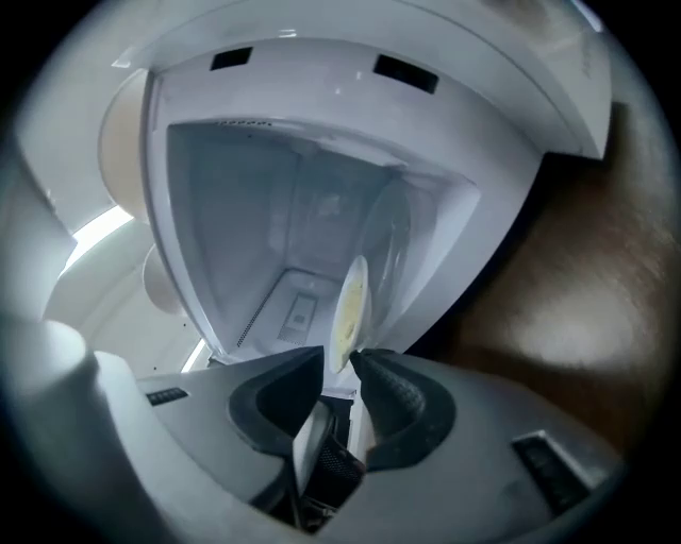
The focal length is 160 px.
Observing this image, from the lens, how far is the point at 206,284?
5.10 inches

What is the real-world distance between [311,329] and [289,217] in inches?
9.03

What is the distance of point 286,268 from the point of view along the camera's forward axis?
0.378 meters

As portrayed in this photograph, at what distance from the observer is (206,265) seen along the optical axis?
0.405 ft

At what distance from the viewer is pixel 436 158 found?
0.198 ft

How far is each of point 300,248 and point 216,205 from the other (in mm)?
253

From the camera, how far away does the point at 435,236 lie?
0.294 feet

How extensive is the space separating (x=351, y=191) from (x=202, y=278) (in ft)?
0.896

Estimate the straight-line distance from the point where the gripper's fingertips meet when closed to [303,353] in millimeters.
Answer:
28

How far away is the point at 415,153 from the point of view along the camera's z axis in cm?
6.4

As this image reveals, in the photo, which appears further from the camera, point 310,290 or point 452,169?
point 310,290

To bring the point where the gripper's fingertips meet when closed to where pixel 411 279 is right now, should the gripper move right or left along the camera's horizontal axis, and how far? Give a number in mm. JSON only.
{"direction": "right", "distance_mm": 55}

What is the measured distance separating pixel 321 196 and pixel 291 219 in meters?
0.079

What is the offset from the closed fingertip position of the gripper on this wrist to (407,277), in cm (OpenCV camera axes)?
(5.5, -4.8, 0.6)

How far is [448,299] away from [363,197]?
26.1 centimetres

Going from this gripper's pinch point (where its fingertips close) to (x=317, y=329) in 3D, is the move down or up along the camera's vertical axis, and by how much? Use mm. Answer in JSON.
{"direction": "down", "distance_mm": 64}

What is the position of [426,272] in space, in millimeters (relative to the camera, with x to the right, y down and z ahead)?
(52, 1, 92)

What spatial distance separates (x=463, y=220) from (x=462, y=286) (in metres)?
0.039

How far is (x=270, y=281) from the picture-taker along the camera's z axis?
0.312 metres

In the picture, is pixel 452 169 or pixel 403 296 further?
pixel 403 296

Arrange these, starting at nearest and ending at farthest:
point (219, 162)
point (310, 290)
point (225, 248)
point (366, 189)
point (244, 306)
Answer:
point (219, 162), point (225, 248), point (244, 306), point (366, 189), point (310, 290)

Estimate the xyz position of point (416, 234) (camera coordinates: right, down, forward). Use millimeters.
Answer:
(55, -27, 111)

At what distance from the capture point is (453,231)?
0.074m

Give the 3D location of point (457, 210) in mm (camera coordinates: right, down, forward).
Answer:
(62, -32, 73)

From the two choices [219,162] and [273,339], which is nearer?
[219,162]

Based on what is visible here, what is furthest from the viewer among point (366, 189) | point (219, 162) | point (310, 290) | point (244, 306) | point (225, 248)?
point (310, 290)

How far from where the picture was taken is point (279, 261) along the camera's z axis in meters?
0.341
